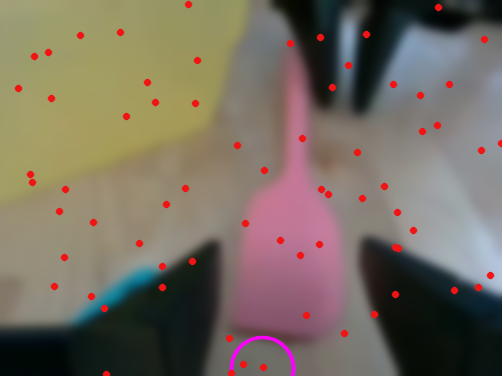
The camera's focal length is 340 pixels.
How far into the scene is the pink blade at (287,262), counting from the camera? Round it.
12cm
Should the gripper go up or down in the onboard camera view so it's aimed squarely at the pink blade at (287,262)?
down
